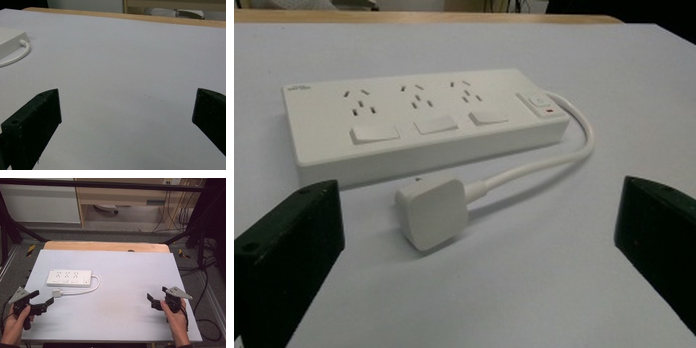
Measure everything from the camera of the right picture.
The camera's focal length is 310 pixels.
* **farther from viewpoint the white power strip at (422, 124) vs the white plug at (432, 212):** the white power strip
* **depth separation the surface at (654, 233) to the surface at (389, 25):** 29.8cm
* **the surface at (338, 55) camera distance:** 30.6cm
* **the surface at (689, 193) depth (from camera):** 27.0cm
